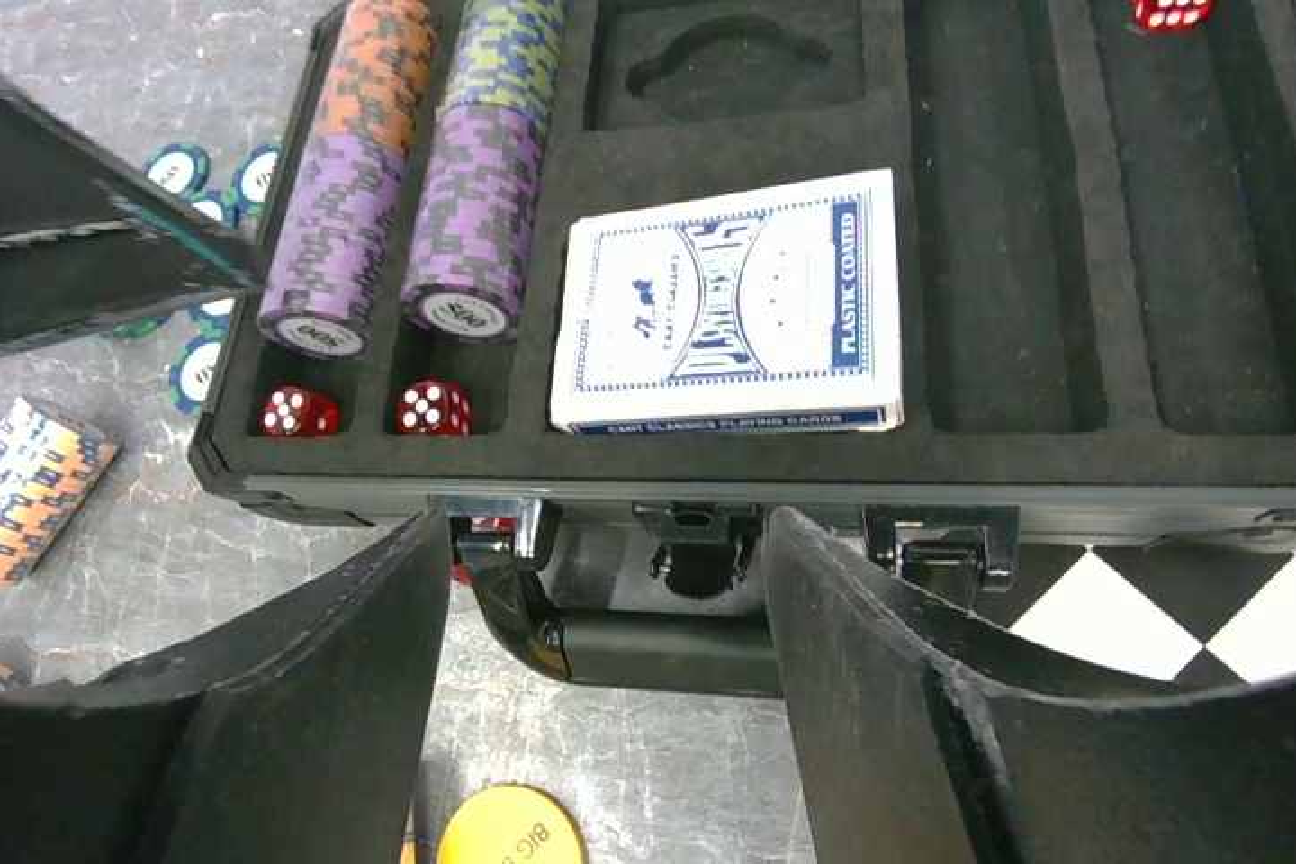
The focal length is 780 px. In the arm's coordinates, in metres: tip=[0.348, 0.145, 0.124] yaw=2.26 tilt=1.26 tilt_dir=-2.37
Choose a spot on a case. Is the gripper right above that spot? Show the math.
Case: at (1086, 206)
Where the gripper would land: (666, 583)
Error right in the picture ≈ 0.117 m
Error up in the picture ≈ 0.092 m
Picture right, in the arm's axes = (cos(yaw), sin(yaw)) = (cos(2.26), sin(2.26)) = (-0.636, 0.772)
Picture up, in the arm's axes = (-sin(yaw), cos(yaw)) = (-0.772, -0.636)
Move = error right × picture right + error up × picture up = 0.117 × (-0.636, 0.772) + 0.092 × (-0.772, -0.636) = (-0.145, 0.032) m
New position = tip + move = (0.348, 0.145) + (-0.145, 0.032) = (0.203, 0.177) m
Length of the move = √((-0.145)² + 0.032²) = 0.148 m
Lined up (within 0.02 m)? 0.148 ≥ 0.02, so no
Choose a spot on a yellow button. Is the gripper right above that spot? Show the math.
Yellow button: at (508, 827)
Where the gripper would land: (666, 583)
Error right in the picture ≈ -0.060 m
Error up in the picture ≈ -0.066 m
Picture right, in the arm's axes = (cos(yaw), sin(yaw)) = (cos(2.26), sin(2.26)) = (-0.636, 0.772)
Picture up, in the arm's axes = (-sin(yaw), cos(yaw)) = (-0.772, -0.636)
Move = error right × picture right + error up × picture up = -0.060 × (-0.636, 0.772) + (-0.066) × (-0.772, -0.636) = (0.089, -0.004) m
New position = tip + move = (0.348, 0.145) + (0.089, -0.004) = (0.437, 0.141) m
Length of the move = √(0.089² + (-0.004)²) = 0.089 m
Lined up (within 0.02 m)? 0.089 ≥ 0.02, so no
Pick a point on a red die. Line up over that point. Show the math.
Red die: at (301, 414)
Where the gripper would land: (666, 583)
Error right in the picture ≈ -0.117 m
Error up in the picture ≈ 0.058 m
Picture right, in the arm's axes = (cos(yaw), sin(yaw)) = (cos(2.26), sin(2.26)) = (-0.636, 0.772)
Picture up, in the arm's axes = (-sin(yaw), cos(yaw)) = (-0.772, -0.636)
Move = error right × picture right + error up × picture up = -0.117 × (-0.636, 0.772) + 0.058 × (-0.772, -0.636) = (0.030, -0.127) m
New position = tip + move = (0.348, 0.145) + (0.030, -0.127) = (0.378, 0.018) m
Length of the move = √(0.030² + (-0.127)²) = 0.130 m
Lined up before moving (within 0.02 m)? 0.130 ≥ 0.02, so no
